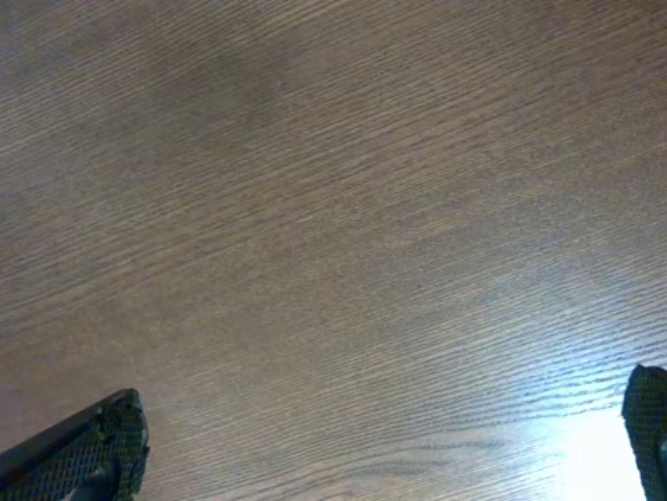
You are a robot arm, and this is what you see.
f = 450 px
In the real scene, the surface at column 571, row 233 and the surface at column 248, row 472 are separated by 0.245m, point to point.
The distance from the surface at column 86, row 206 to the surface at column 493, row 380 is 0.268m.
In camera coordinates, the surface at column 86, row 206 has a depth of 0.284m.
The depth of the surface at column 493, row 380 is 0.263m.
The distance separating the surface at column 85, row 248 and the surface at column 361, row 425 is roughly 0.202m.
